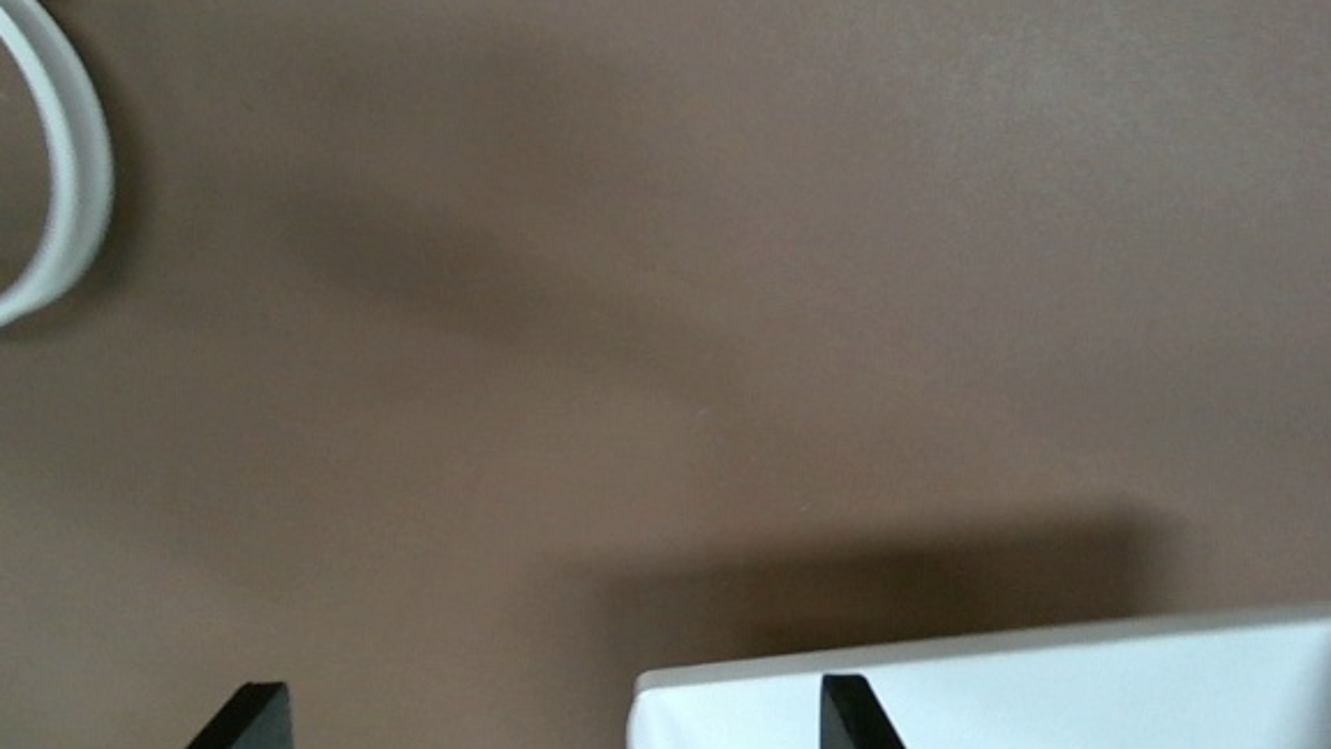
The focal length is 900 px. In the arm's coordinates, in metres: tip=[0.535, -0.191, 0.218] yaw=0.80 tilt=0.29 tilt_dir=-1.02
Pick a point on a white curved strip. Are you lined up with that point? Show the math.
White curved strip: pixel (82, 183)
Where the gripper would land: (627, 323)
Error right in the picture ~ -0.210 m
Error up in the picture ~ 0.062 m
Picture right, in the arm's axes = (cos(yaw), sin(yaw)) = (cos(0.80), sin(0.80)) = (0.697, 0.717)
Picture up, in the arm's axes = (-sin(yaw), cos(yaw)) = (-0.717, 0.697)
Move = error right * picture right + error up * picture up = -0.210 * (0.697, 0.717) + 0.062 * (-0.717, 0.697) = (-0.191, -0.107) m
Target = tip + move = (0.535, -0.191) + (-0.191, -0.107) = (0.344, -0.298) m
Length of the move = sqrt((-0.191)**2 + (-0.107)**2) = 0.219 m
Lined up (within 0.02 m)? 0.219 >= 0.02, so no
